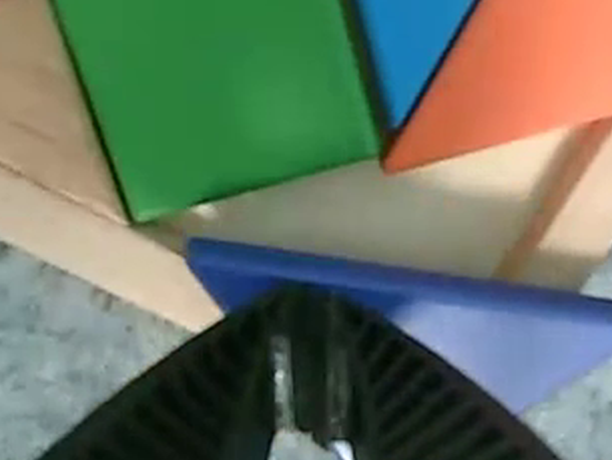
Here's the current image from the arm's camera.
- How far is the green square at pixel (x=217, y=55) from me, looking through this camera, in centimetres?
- 11.8 centimetres.
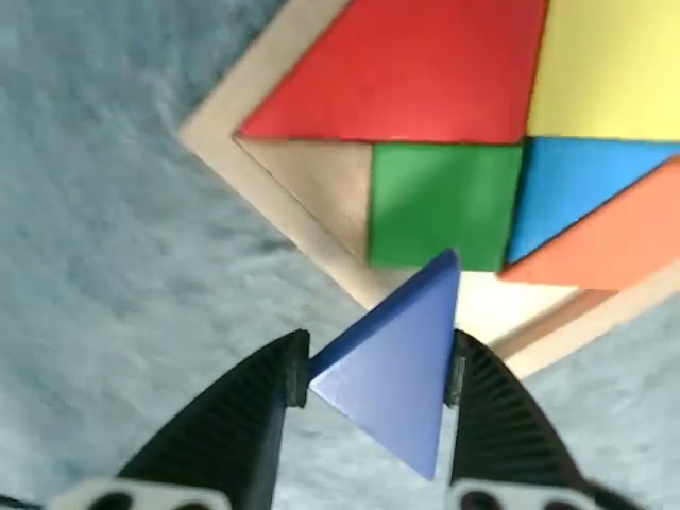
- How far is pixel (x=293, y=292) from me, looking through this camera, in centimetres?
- 15.2 centimetres.
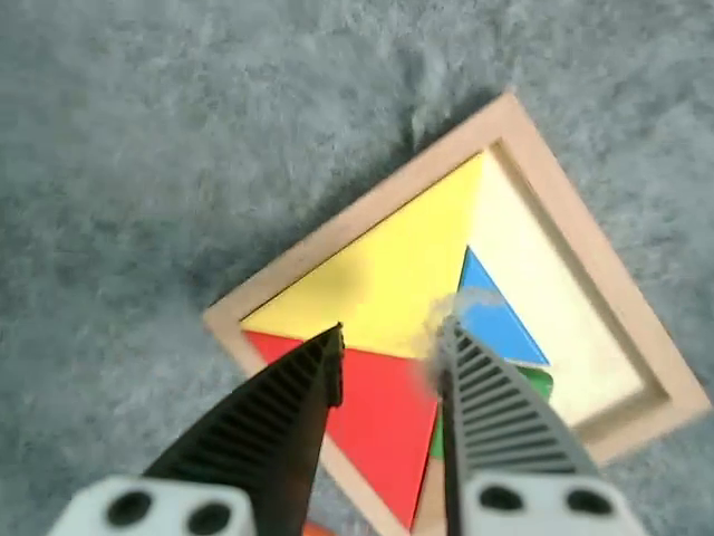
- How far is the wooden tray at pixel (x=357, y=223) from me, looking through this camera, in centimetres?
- 15.8 centimetres.
